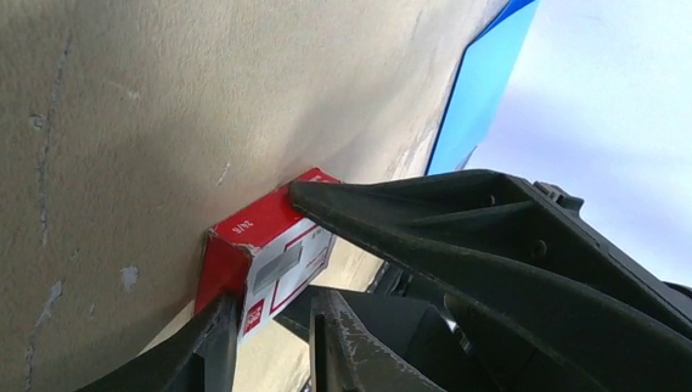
Input: What's farther from the viewpoint: the point at x=401, y=371 or the point at x=454, y=261?
Output: point at x=454, y=261
Input: For this image, determine the depth of the point at x=423, y=39. (in cm) A rough figure will do. Number only.
Output: 28
Input: Depth reading at the point at x=9, y=346 (cm)? A rough figure will do. Number only.
Output: 9
Input: Is the point at x=444, y=60 or the point at x=158, y=108 the nearer one?
Output: point at x=158, y=108
Input: From where this photo was taken, how far away is the point at x=349, y=82 (cm)? A rough figure will do. Number only.
Output: 20
Input: How far from the point at x=423, y=39 is the point at x=401, y=371 (cm)? A rough figure will do. Number only.
Output: 22
Input: From the point at x=158, y=108, how far is the point at x=349, y=82 (cm)? A rough figure will do. Number only.
Output: 11
